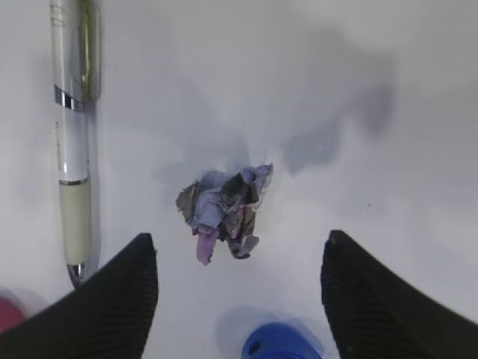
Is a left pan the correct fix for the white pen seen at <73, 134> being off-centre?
Yes
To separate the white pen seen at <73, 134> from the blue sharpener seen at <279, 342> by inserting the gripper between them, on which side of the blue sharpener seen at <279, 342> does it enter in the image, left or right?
Left
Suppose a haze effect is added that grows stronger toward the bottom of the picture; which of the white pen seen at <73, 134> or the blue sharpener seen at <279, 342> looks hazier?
The blue sharpener
